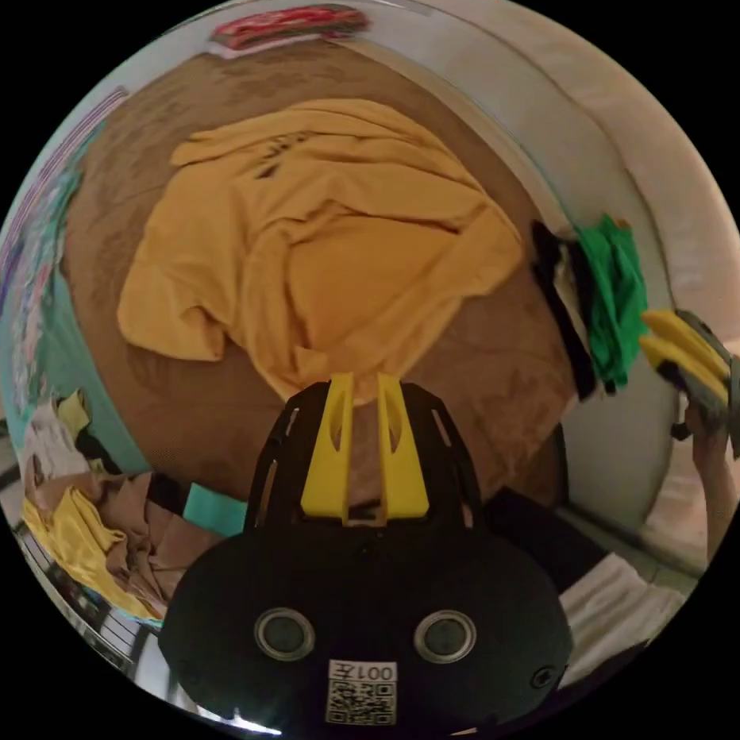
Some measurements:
1. So how far away from us is the spot at (216, 229) in this picture? Report lengths in centimetres. Leave out the unit.
24.9
2. Please report the distance between the lens and the spot at (366, 209). Report lengths in centimetres. Leave out the unit.
30.7
3. Distance between the spot at (280, 369) and the spot at (287, 343) please
Report lengths in centimetres. Leave out the unit.
3.7
4. What's the camera's distance to the spot at (284, 217)? Report lengths in centimetres. Leave out the unit.
27.8
5. Kindly provide the distance between the spot at (263, 329) and the spot at (366, 209). Report lengths in centimetres. Leave out the unit.
24.5
